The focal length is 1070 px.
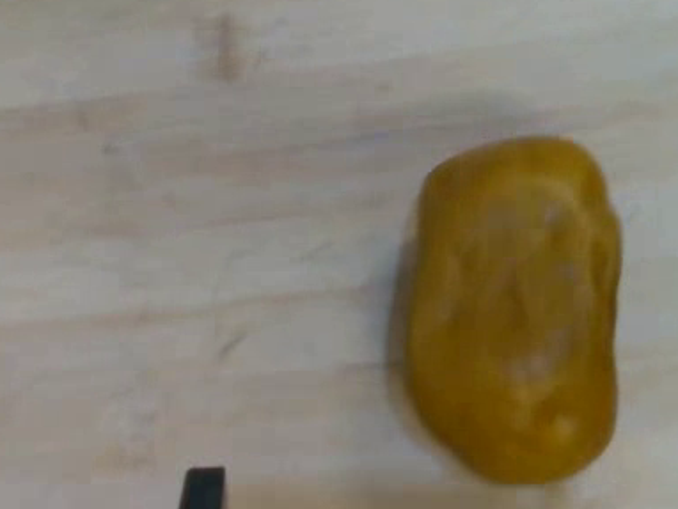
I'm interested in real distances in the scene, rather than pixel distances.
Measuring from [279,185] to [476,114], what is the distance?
67mm

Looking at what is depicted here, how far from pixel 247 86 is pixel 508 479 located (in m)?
0.155

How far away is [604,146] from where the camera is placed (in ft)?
1.133

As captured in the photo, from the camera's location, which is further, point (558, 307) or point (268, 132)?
point (268, 132)

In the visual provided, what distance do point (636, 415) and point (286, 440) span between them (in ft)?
0.342

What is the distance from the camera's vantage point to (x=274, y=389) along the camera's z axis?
0.334m

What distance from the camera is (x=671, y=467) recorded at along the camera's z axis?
0.320m

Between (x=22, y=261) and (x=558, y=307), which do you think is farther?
(x=22, y=261)

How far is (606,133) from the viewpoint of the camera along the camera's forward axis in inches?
13.63

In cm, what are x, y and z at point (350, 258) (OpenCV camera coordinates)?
(0.4, 0.1, 34.3)

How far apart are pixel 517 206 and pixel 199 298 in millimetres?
108

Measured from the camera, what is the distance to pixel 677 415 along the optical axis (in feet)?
1.062

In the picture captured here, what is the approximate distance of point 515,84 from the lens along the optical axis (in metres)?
0.353

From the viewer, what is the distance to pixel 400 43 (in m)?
0.361

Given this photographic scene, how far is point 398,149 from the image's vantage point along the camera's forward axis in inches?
13.82

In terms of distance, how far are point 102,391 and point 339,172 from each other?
0.104 metres

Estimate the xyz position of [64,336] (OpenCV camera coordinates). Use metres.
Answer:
(-0.089, 0.027, 0.344)

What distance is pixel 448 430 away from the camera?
0.995ft

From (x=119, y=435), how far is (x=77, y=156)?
0.316ft

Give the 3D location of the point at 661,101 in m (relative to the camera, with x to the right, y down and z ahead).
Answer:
(0.100, -0.047, 0.348)

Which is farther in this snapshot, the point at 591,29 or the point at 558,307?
the point at 591,29
